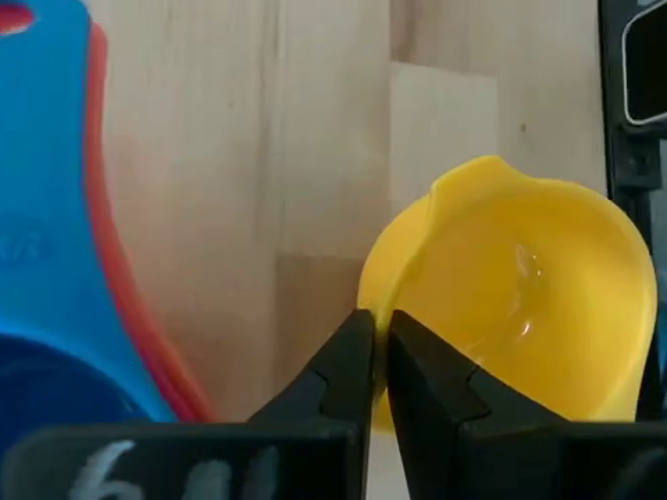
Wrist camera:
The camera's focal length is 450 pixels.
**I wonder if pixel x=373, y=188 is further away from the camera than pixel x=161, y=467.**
Yep

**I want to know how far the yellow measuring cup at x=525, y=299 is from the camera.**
About 13.7 cm

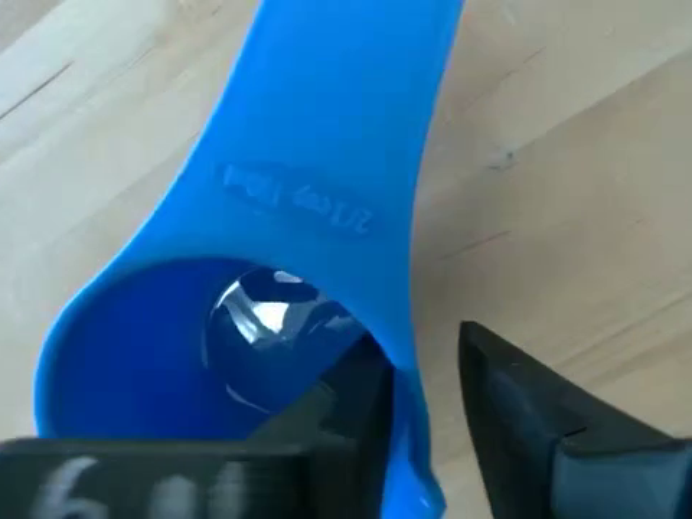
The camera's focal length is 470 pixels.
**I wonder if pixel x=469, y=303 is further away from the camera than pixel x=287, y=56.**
Yep

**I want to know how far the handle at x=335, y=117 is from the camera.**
About 7.5 cm

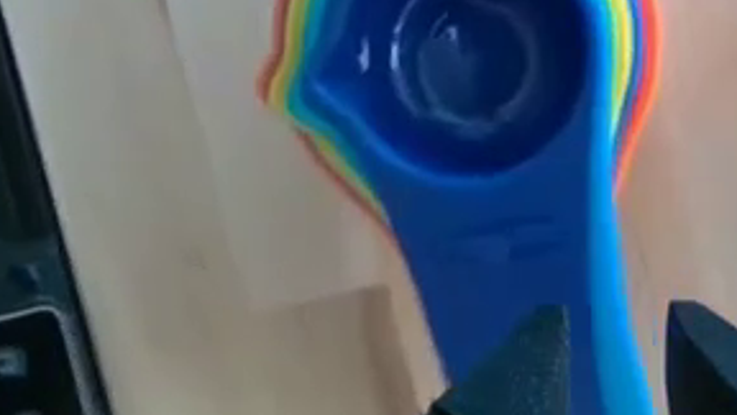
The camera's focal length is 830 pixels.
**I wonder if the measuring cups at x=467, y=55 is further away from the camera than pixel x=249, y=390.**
Nope

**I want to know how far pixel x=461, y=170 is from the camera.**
About 16.7 cm

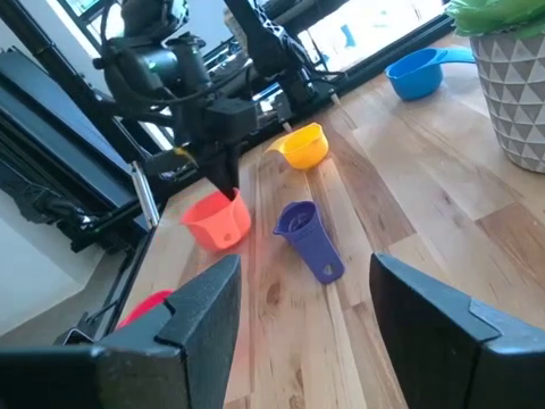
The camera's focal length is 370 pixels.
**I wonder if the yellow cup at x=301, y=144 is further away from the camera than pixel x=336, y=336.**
Yep

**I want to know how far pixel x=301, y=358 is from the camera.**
About 30.0 cm

